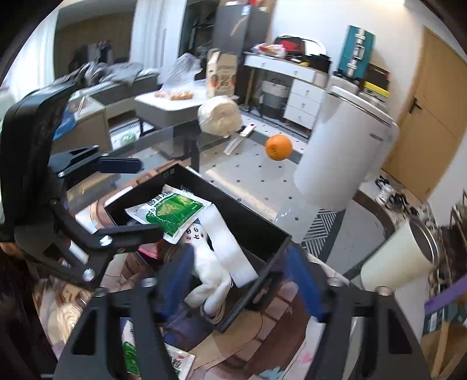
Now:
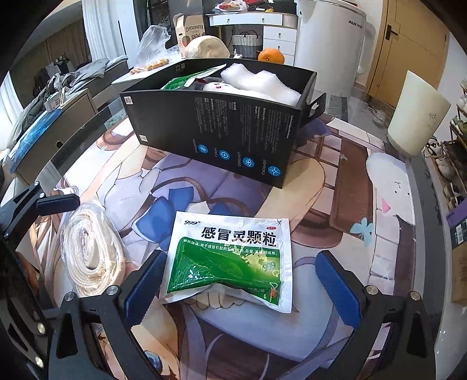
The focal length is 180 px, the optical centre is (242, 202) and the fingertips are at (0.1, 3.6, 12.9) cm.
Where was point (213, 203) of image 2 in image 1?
[166, 330]
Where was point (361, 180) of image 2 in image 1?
[292, 337]
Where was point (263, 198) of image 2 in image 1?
[201, 339]
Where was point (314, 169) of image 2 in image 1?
[253, 322]
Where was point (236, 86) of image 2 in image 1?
[207, 241]
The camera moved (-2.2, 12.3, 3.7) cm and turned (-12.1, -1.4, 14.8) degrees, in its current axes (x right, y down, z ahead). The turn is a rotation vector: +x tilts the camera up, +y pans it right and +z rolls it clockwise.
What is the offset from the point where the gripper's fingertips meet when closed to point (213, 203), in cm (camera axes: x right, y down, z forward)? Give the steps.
In image 1: (166, 330)
Lens distortion: too large to triangulate
Depth by eye ≈ 14.0 cm
Right of the camera = (x - centre x) · depth / focal length = (213 - 242) · 14.0 / 180 = -2.3 cm
Down from the camera = (y - centre y) · depth / focal length = (203 - 202) · 14.0 / 180 = 0.1 cm
From the fingertips = (right, down, depth) - fingertips = (-2.3, 0.1, 14.0) - (0.1, 3.6, 12.9) = (-2.4, -3.5, 1.1) cm
Between the fingers? no
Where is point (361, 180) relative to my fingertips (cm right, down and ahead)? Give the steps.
In image 1: (292, 337)
Lens distortion: too large to triangulate
Depth by eye ≈ 15.6 cm
Right of the camera ≈ 12.4 cm
Down from the camera ≈ -2.4 cm
From the fingertips = (right, down, depth) - fingertips = (12.4, -2.4, 15.6) - (0.1, 3.6, 12.9) = (12.3, -6.0, 2.7) cm
Between the fingers? no
